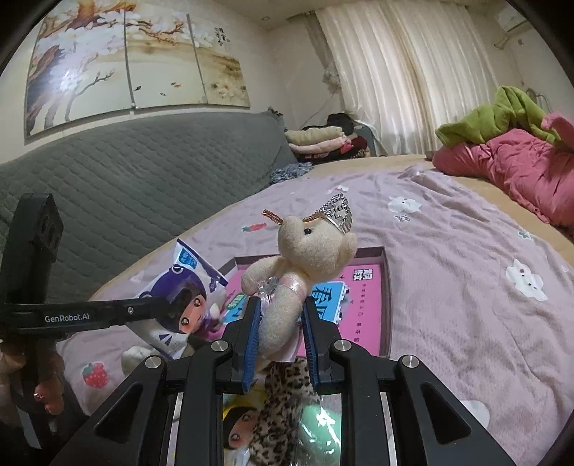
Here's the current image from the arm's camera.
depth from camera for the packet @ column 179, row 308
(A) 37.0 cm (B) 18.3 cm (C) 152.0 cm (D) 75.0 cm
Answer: (B) 18.3 cm
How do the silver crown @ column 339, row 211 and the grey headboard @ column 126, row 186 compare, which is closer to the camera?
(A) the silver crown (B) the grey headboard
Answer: (A) the silver crown
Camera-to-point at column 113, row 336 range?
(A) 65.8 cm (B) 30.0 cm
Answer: (B) 30.0 cm
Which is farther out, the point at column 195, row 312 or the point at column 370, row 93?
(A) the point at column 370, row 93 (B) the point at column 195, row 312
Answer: (A) the point at column 370, row 93
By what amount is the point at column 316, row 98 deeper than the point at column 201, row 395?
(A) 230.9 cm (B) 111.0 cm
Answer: (A) 230.9 cm
